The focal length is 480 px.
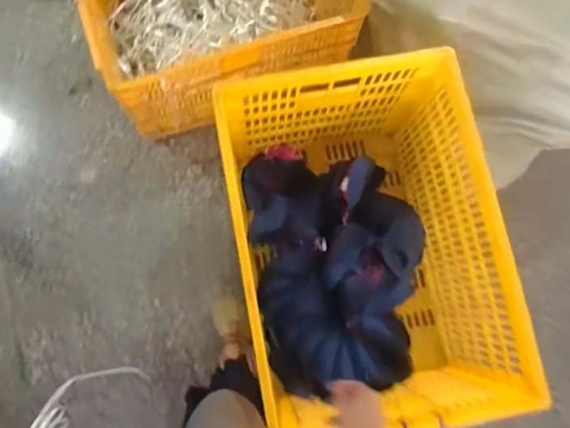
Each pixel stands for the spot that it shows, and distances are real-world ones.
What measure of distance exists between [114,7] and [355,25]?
0.640 metres

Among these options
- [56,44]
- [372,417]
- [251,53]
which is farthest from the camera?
[56,44]

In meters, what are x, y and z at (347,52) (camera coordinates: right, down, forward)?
(0.153, -0.399, 1.189)

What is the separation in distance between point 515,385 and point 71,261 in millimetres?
1056

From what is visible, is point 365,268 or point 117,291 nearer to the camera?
point 365,268

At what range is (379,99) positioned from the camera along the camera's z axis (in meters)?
1.078

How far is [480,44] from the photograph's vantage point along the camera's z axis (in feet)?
3.361

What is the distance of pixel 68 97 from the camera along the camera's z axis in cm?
131.3

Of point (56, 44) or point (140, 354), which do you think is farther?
point (56, 44)

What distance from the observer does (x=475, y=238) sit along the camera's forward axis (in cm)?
95.2

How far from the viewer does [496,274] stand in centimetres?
88.6

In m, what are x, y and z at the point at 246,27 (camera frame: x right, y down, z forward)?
(-0.102, -0.490, 1.261)

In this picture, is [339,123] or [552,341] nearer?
[339,123]

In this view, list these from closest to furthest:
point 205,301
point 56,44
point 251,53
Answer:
point 251,53 < point 205,301 < point 56,44

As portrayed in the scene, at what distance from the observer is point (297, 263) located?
100.1 cm

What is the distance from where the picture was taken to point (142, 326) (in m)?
1.210

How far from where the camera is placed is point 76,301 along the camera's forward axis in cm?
121.6

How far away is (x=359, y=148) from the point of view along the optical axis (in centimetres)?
130.6

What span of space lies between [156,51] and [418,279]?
876 mm

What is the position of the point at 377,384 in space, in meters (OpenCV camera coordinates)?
(0.183, 0.337, 0.954)

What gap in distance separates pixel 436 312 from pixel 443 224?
23.9 centimetres

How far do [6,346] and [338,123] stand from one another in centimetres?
99.1

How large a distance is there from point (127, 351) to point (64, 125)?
2.066 feet
